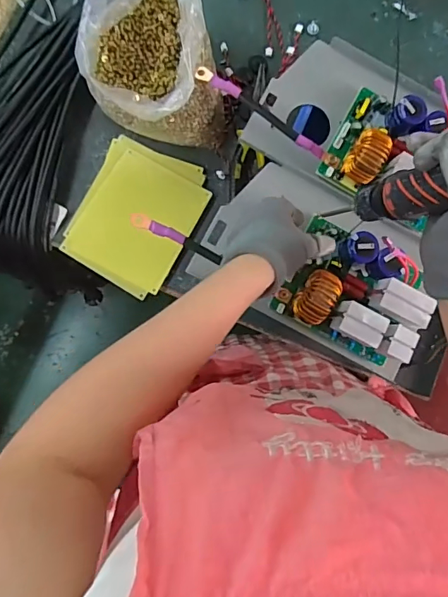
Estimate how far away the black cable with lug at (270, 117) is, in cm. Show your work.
Edge pixels: (197, 69), (339, 162)
Real size ≈ 19.5 cm
Apparent size = √((339 − 197)² + (162 − 69)²) = 170 px
Focal length ≈ 470 px
Depth = focal length × real size ÷ apparent size = 470 × 19.5 ÷ 170 = 53.9 cm
